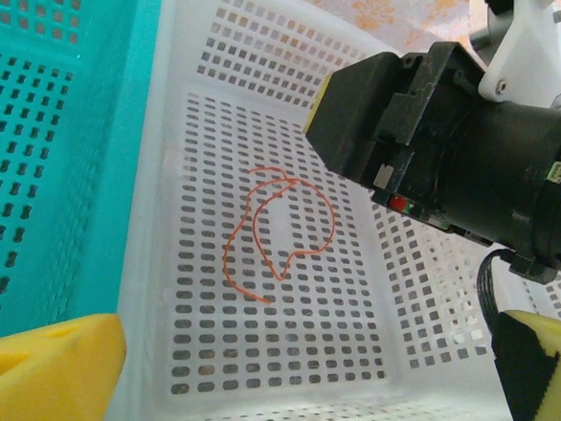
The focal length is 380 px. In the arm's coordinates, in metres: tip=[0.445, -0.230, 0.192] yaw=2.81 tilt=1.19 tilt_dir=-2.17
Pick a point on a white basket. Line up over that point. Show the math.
White basket: pixel (373, 330)
Going straight down, the gripper lands at: (145, 415)
Offset right in the picture ≈ 0.168 m
Offset up in the picture ≈ 0.072 m
Picture right, in the arm's axes = (cos(yaw), sin(yaw)) = (cos(2.81), sin(2.81)) = (-0.946, 0.326)
Picture up, in the arm's axes = (-sin(yaw), cos(yaw)) = (-0.326, -0.946)
Move = offset right × picture right + offset up × picture up = 0.168 × (-0.946, 0.326) + 0.072 × (-0.326, -0.946) = (-0.182, -0.013) m
New position = tip + move = (0.445, -0.230) + (-0.182, -0.013) = (0.263, -0.243) m
Length of the move = √((-0.182)² + (-0.013)²) = 0.182 m
Lined up already (within 0.02 m)? 0.182 ≥ 0.02, so no
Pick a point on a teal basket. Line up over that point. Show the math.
Teal basket: pixel (79, 19)
Going straight down, the gripper lands at: (145, 415)
Offset right in the picture ≈ -0.120 m
Offset up in the picture ≈ 0.244 m
Picture right, in the arm's axes = (cos(yaw), sin(yaw)) = (cos(2.81), sin(2.81)) = (-0.946, 0.326)
Picture up, in the arm's axes = (-sin(yaw), cos(yaw)) = (-0.326, -0.946)
Move = offset right × picture right + offset up × picture up = -0.120 × (-0.946, 0.326) + 0.244 × (-0.326, -0.946) = (0.034, -0.270) m
New position = tip + move = (0.445, -0.230) + (0.034, -0.270) = (0.479, -0.500) m
Length of the move = √(0.034² + (-0.270)²) = 0.272 m
Lined up already (within 0.02 m)? 0.272 ≥ 0.02, so no
